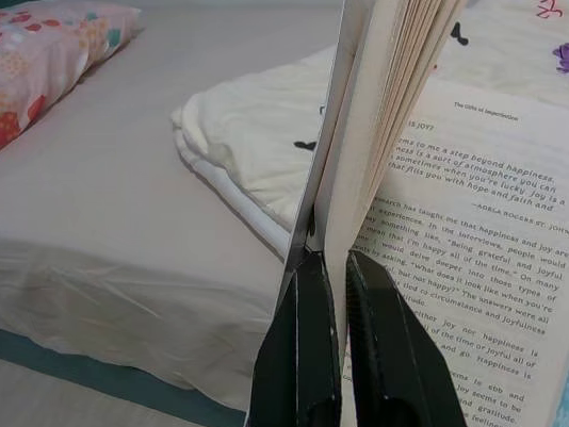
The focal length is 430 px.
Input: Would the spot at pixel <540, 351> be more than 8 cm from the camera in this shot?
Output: Yes.
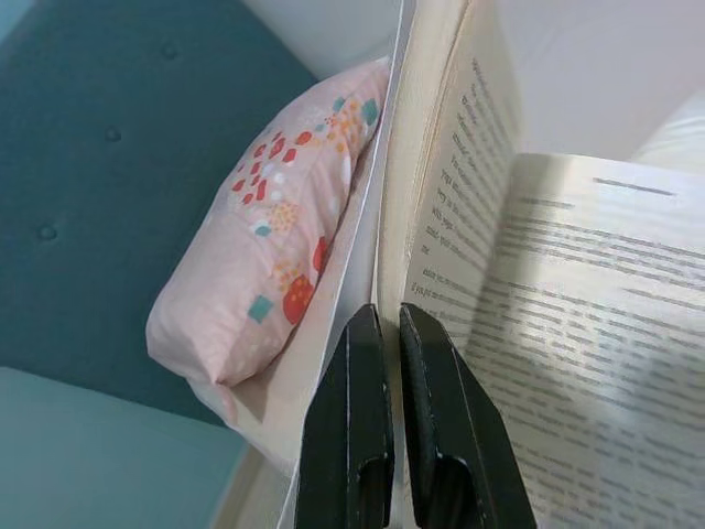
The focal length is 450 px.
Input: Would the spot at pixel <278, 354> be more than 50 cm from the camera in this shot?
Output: Yes.
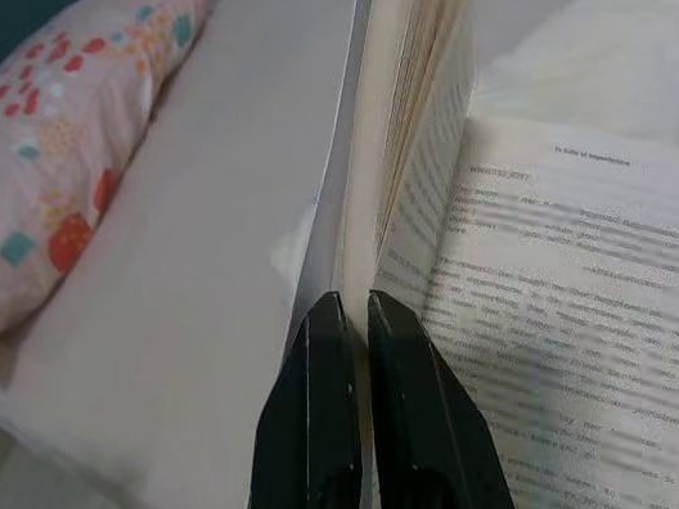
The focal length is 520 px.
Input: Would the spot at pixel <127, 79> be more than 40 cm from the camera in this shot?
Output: Yes.
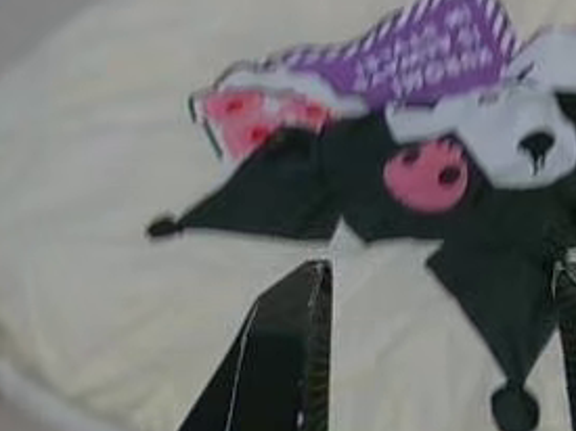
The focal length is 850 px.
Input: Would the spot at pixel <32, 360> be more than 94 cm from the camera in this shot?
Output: No.
